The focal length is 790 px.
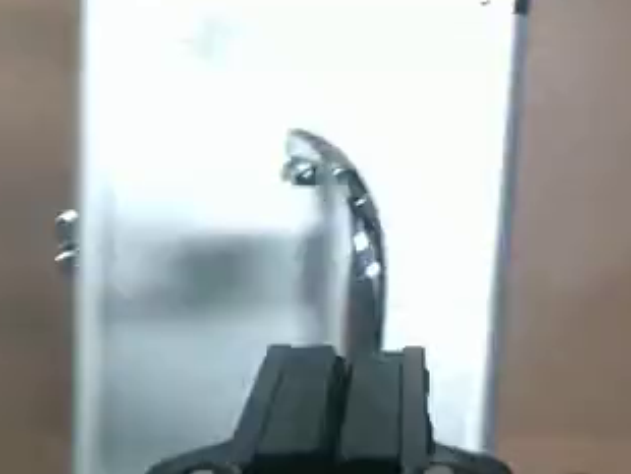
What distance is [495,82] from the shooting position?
0.924ft

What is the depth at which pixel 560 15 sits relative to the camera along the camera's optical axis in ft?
1.362

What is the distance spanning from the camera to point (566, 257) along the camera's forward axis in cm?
44.8

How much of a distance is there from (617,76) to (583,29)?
33 mm

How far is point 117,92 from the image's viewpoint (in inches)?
11.09

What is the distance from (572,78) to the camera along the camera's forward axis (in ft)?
1.388

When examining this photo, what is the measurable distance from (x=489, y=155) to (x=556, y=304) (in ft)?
0.640

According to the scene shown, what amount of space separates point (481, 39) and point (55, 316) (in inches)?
11.62

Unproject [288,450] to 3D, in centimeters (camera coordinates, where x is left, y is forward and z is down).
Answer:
(0.4, 11.6, 3.0)

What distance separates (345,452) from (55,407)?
1.282ft

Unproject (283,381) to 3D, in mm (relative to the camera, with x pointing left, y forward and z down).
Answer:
(5, 136, 24)

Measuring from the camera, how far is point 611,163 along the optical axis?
1.424 feet

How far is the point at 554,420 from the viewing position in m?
0.471

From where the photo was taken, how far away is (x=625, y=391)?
46.6cm

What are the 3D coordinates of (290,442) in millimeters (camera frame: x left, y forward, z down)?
(3, 117, 29)

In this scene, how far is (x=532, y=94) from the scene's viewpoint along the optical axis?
42.6 centimetres
